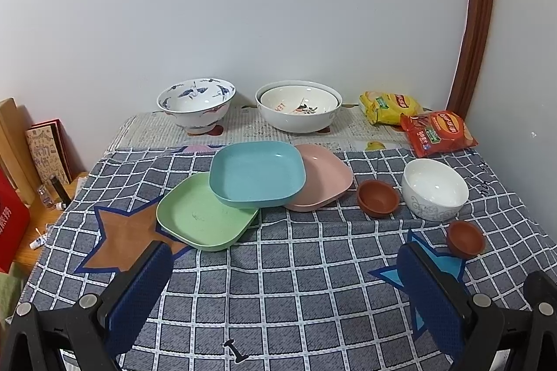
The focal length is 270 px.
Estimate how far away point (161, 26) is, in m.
0.549
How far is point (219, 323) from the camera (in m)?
0.267
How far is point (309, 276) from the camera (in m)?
0.329
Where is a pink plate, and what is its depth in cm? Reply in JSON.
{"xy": [330, 177], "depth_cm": 47.2}
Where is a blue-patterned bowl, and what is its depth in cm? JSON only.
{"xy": [179, 102], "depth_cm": 61.6}
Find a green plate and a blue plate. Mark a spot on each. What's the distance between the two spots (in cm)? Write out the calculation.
Green plate: at (189, 213), depth ≈ 40.0 cm
Blue plate: at (254, 173), depth ≈ 43.6 cm
Difference across the image ≈ 11.8 cm
Depth difference = 43.6 - 40.0 = 3.6 cm
Distance = sqrt(difference across the image^2 + depth difference^2) = sqrt(11.8^2 + 3.6^2) = 12.3 cm
